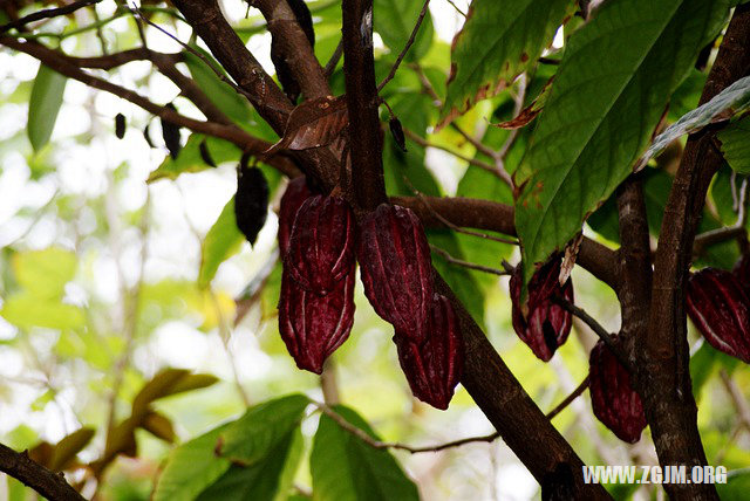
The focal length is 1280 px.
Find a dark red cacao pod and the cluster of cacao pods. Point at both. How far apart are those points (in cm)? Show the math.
Dark red cacao pod: at (397, 269), depth ≈ 143.1 cm
Cluster of cacao pods: at (382, 279), depth ≈ 143.6 cm
Offset in the image plane ≈ 2.0 cm
Depth offset = 143.6 − 143.1 = 0.5 cm
Straight-line distance = √(offset in the image plane² + depth offset²) = √(2.0² + 0.5²) = 2.1 cm
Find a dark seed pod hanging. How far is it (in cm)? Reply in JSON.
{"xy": [614, 395], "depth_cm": 166.2}
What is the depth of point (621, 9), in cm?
135.4
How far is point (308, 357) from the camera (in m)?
1.576
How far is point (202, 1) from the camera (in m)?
1.448
